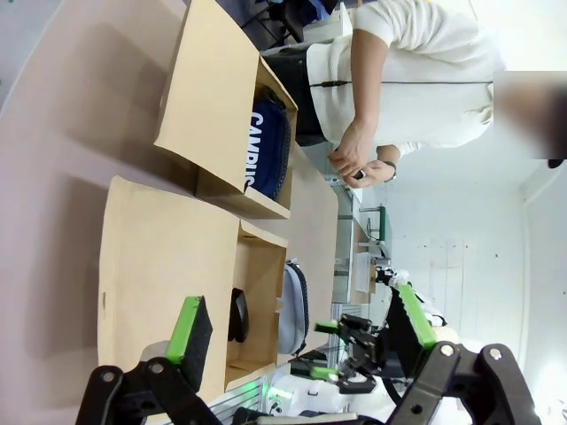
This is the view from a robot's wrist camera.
the navy pouch at 267,146 camera depth = 57.0 cm
the surface at 365,386 depth (from camera) = 46.2 cm
the navy pouch at 267,146 to the surface at 171,94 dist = 30.0 cm
nearer item, the surface at 73,68 vs the surface at 151,145 = the surface at 73,68
measured depth of the surface at 520,173 = 279.4 cm
